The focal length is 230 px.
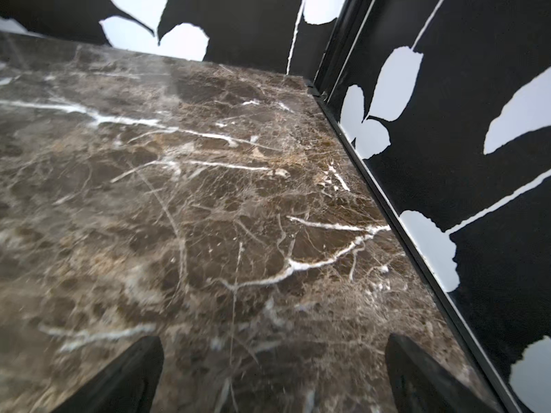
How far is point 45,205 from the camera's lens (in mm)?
167

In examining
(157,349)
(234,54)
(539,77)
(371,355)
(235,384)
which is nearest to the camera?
(157,349)

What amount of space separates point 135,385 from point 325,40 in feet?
1.63

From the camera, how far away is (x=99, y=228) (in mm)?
168

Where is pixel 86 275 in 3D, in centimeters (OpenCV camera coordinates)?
(-12.4, 4.3, 14.8)

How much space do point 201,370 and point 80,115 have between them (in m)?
0.25

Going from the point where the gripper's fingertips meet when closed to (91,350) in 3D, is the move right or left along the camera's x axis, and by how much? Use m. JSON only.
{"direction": "left", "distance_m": 0.104}

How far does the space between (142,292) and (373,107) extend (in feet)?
1.29

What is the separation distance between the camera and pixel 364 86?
1.302ft

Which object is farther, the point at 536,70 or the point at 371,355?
the point at 536,70

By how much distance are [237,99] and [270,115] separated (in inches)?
1.98

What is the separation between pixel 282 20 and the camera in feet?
1.24

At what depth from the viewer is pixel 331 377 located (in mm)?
154

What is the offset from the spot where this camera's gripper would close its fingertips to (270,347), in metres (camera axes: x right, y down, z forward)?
(-0.002, 0.036, 0.060)

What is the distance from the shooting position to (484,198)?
24.7 cm

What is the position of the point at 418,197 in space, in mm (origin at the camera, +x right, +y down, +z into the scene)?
(190, -10, 312)

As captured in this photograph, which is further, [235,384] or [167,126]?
[167,126]

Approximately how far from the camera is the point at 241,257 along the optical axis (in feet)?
0.61

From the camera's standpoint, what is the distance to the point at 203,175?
0.23 metres

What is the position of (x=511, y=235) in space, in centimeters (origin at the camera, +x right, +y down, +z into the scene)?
(22.8, 2.7, 22.8)

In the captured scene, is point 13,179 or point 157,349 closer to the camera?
point 157,349

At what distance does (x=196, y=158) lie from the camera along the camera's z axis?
236 millimetres

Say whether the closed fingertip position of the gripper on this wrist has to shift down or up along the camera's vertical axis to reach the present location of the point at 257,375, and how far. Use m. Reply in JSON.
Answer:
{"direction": "down", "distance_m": 0.046}

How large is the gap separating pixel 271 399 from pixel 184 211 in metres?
0.14

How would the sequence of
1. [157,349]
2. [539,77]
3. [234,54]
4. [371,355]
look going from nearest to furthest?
[157,349], [371,355], [539,77], [234,54]

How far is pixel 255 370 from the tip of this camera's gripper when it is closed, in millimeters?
68

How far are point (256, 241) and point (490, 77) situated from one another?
0.28 meters
